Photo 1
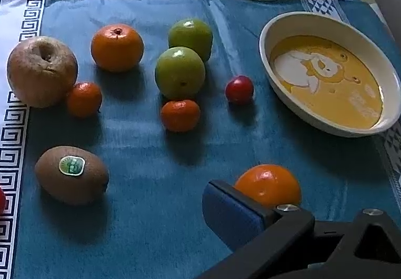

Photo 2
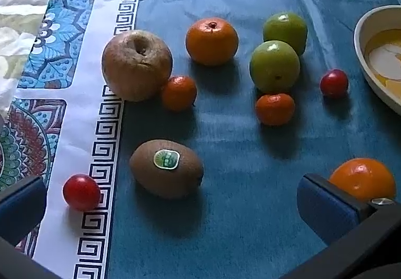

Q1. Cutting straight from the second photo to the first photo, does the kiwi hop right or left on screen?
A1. left

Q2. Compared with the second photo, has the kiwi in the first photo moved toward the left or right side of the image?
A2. left

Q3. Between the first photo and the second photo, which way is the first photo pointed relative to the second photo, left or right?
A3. right

